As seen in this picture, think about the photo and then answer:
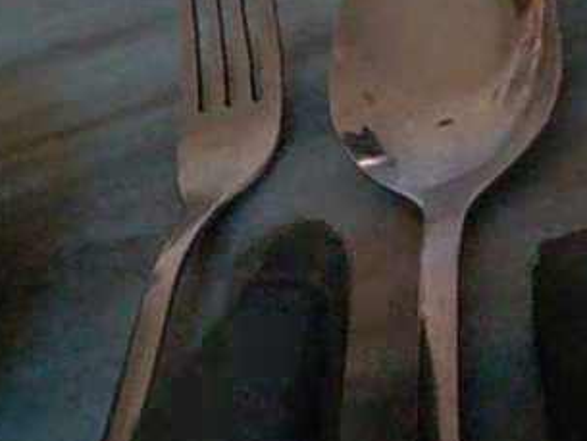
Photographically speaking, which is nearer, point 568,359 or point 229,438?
point 229,438

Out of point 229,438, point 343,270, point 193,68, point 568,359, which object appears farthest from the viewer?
point 193,68

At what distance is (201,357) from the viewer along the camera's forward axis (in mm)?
76

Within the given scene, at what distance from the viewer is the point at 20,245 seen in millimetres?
149

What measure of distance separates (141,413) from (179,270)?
0.025 meters

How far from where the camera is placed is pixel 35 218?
152 millimetres

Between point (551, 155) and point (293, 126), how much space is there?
4.3 centimetres

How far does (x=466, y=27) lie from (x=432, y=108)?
0.016 meters

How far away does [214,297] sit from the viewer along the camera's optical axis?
116 millimetres

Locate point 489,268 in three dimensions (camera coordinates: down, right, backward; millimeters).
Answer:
(7, 29, -112)

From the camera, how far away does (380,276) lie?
120 millimetres

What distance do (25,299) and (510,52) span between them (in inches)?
3.67

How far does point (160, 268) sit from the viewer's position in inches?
4.78

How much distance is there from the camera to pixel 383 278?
11.9 cm

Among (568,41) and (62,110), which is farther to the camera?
(62,110)

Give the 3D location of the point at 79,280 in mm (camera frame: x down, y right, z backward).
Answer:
(10, -36, -136)

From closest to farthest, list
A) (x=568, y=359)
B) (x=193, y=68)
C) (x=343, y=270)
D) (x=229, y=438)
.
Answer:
(x=229, y=438) → (x=568, y=359) → (x=343, y=270) → (x=193, y=68)

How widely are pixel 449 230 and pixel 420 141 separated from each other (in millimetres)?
18

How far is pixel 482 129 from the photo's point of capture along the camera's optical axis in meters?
0.124

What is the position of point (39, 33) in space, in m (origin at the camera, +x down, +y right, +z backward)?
(-0.047, -0.063, -0.199)

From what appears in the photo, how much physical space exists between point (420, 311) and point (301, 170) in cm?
3.0

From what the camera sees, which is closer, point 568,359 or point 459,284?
point 568,359

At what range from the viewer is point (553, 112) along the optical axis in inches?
4.80
